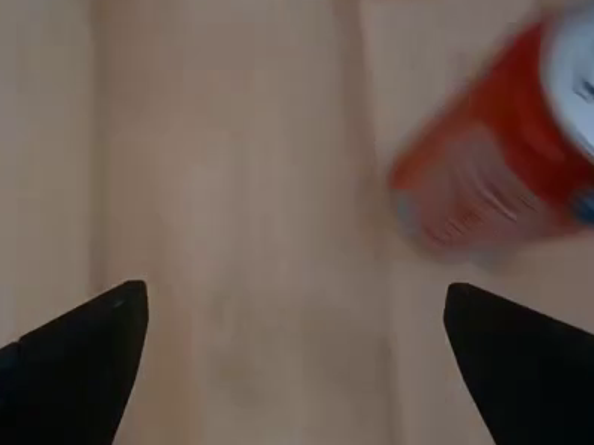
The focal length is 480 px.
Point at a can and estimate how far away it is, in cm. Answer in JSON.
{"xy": [579, 142], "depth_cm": 11.6}
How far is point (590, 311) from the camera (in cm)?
23.1
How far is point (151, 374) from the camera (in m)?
0.22
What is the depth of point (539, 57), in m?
0.12
